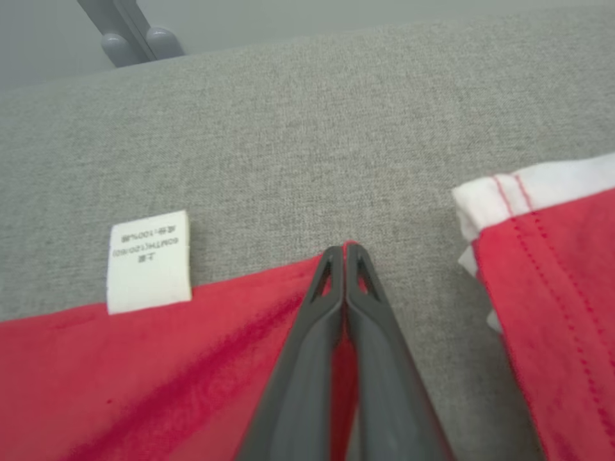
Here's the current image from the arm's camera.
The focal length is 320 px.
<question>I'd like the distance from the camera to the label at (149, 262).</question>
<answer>around 113 millimetres</answer>
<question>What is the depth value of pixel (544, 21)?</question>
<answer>around 171 millimetres</answer>
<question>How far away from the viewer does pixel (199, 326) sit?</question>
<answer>around 103 millimetres</answer>
